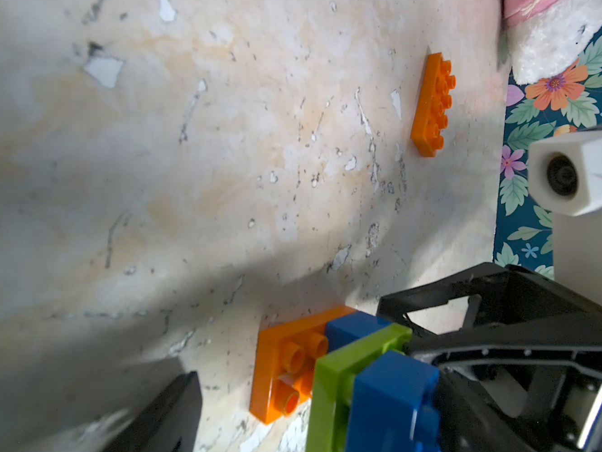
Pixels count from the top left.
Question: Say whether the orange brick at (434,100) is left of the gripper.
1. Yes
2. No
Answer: 2. No

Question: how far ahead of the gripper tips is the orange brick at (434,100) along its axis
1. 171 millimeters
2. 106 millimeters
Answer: 1. 171 millimeters

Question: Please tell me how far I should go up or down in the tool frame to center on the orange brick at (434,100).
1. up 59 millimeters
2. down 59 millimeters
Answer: 1. up 59 millimeters

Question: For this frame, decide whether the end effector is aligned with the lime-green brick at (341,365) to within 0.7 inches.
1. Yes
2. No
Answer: 1. Yes

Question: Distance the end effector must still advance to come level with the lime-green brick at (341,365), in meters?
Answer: 0.006 meters

